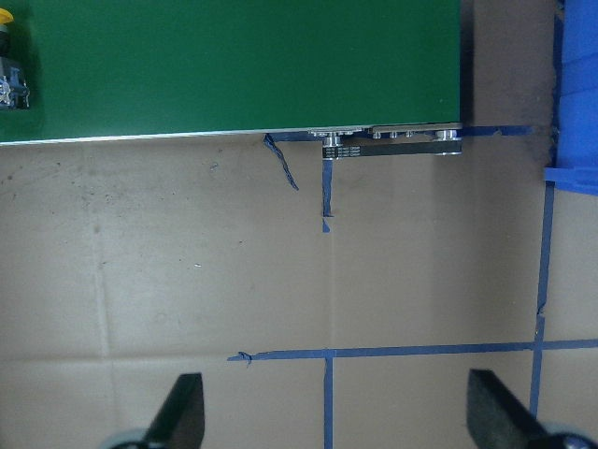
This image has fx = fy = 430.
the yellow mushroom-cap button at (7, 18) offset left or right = 25.8 centimetres to the left.
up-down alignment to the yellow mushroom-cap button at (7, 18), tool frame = 20.6 centimetres up.
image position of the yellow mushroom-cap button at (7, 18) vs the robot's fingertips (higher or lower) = Higher.
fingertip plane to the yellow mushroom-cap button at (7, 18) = 22.2 centimetres.
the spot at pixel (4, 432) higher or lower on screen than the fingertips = Lower.
